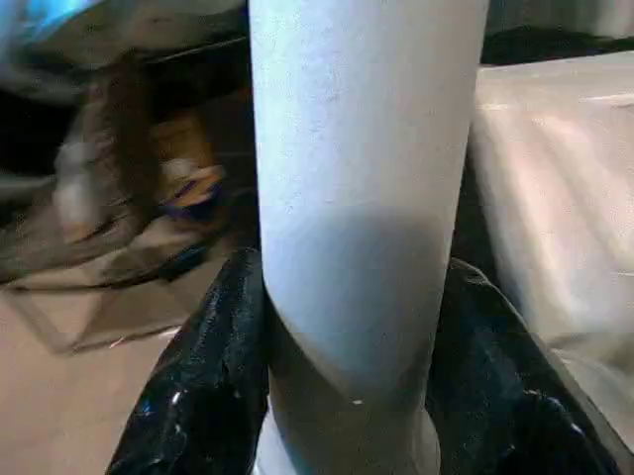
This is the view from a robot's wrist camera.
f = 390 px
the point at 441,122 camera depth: 0.065 m
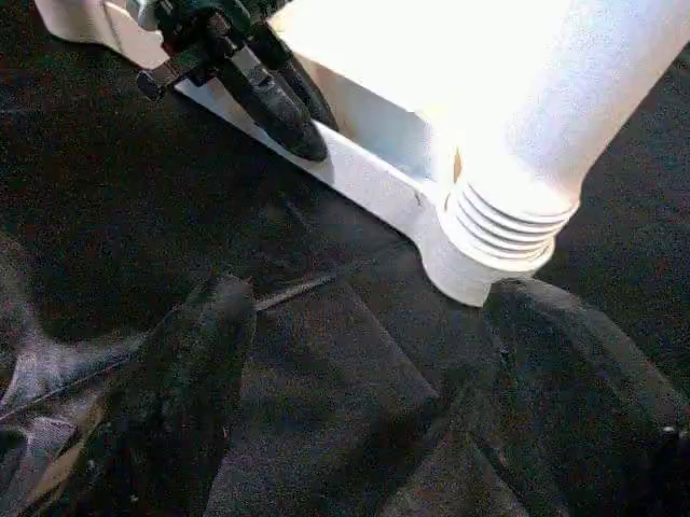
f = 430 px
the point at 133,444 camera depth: 0.059 m
